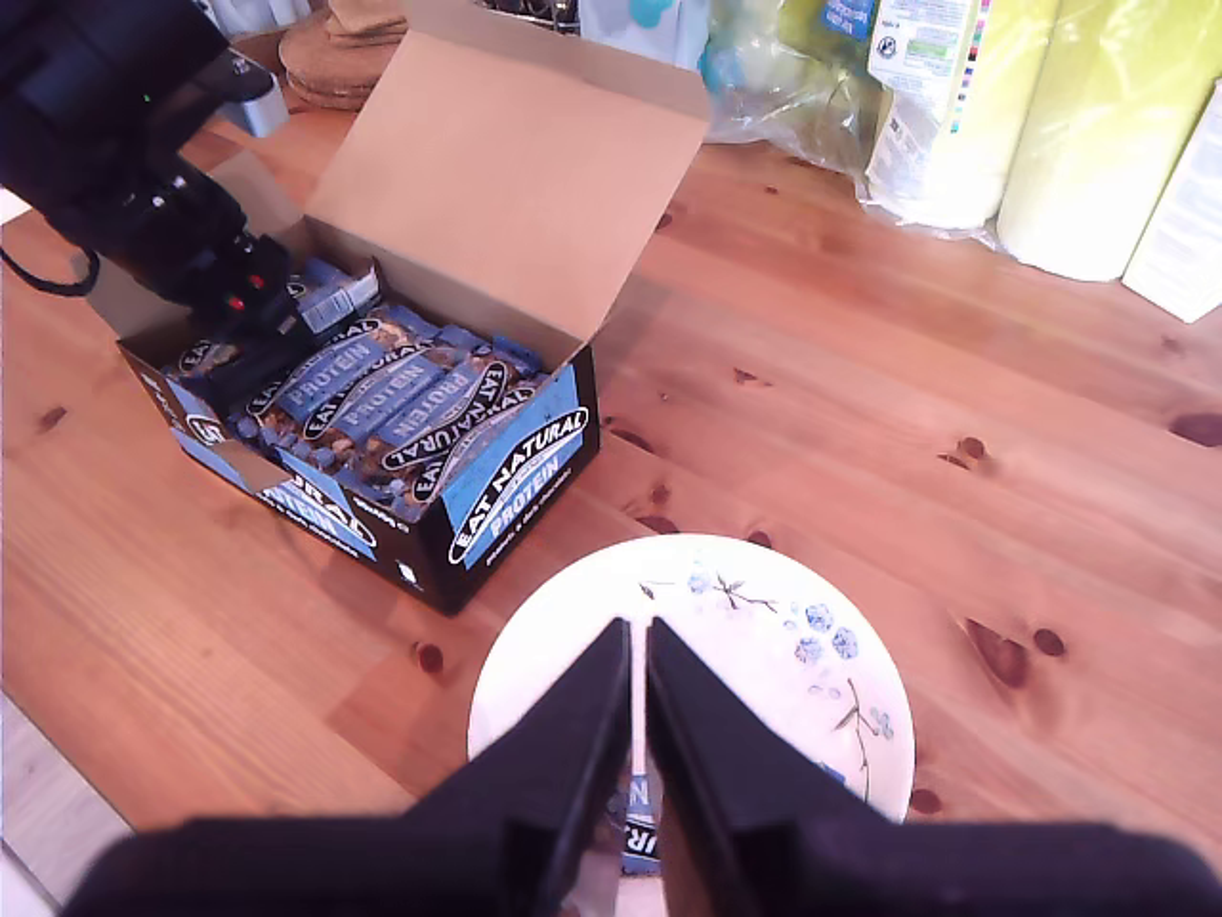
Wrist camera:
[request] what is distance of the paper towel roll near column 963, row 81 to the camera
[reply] 54.8 cm
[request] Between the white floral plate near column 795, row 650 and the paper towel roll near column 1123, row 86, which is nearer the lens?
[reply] The white floral plate
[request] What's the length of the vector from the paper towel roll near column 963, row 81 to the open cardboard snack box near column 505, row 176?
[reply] 29.6 cm
